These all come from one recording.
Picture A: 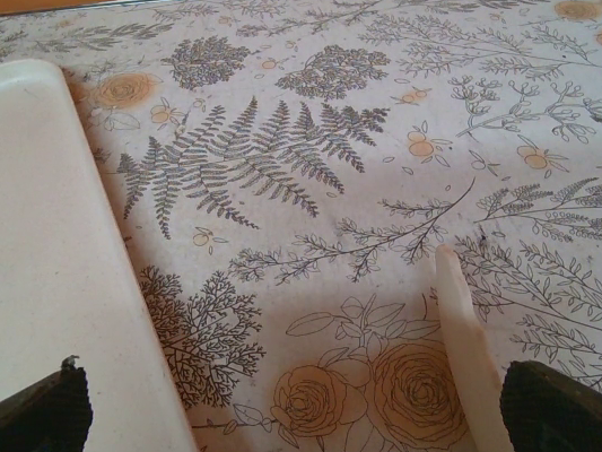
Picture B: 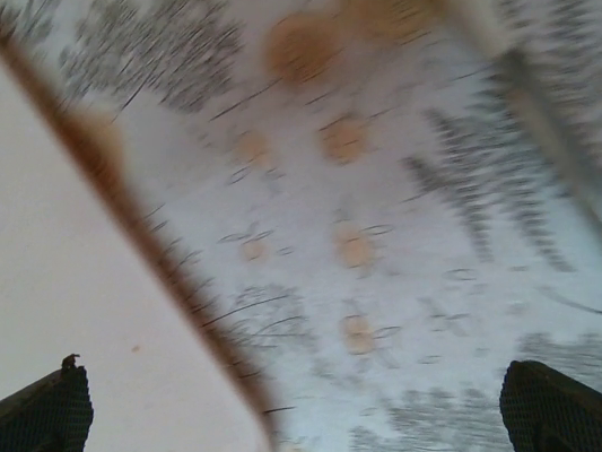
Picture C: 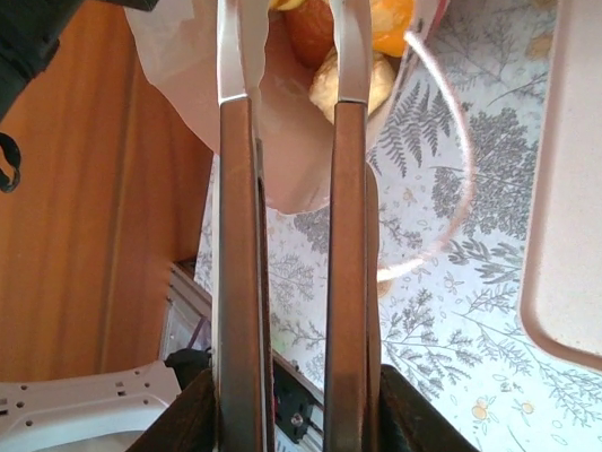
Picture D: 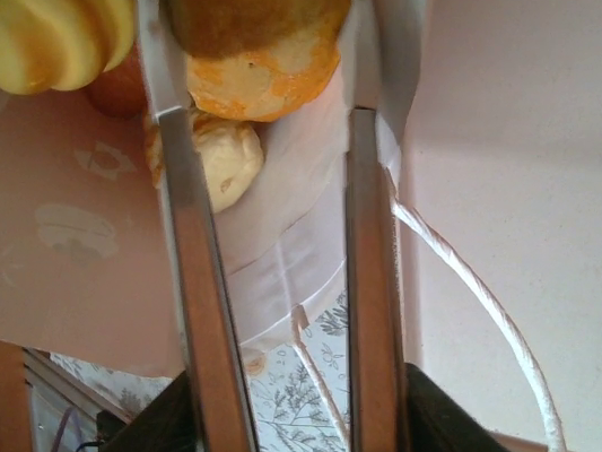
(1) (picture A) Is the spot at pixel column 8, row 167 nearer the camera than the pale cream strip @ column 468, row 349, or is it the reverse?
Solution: the pale cream strip @ column 468, row 349
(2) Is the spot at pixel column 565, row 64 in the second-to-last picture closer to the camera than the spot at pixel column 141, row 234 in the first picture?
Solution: nope
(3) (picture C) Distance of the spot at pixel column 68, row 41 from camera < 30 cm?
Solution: nope
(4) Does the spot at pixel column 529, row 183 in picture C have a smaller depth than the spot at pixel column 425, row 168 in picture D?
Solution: nope
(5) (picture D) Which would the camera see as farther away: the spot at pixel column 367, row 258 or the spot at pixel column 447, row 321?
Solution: the spot at pixel column 447, row 321
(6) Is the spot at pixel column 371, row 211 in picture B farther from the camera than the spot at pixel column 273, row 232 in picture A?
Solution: nope
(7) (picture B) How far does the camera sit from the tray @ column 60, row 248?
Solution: 19.7 cm
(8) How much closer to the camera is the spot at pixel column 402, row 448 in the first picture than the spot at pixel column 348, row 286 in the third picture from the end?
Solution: 2.8 cm
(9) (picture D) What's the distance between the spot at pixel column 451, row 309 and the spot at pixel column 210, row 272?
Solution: 22.0 cm
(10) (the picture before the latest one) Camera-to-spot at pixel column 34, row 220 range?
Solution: 64.4 cm
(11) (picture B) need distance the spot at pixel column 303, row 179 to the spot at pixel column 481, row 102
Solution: 7.2 cm
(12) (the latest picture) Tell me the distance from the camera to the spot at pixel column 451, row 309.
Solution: 26.9 cm
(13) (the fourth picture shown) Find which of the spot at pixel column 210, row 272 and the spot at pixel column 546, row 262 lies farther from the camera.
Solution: the spot at pixel column 546, row 262
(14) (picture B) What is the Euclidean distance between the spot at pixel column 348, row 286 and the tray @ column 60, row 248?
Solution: 13.2 cm
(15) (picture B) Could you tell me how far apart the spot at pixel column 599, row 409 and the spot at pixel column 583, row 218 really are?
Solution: 10.9 cm
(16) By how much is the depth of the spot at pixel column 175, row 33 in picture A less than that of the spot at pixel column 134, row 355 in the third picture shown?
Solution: 51.5 cm
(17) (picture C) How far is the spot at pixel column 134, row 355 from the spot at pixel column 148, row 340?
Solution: 3.7 cm
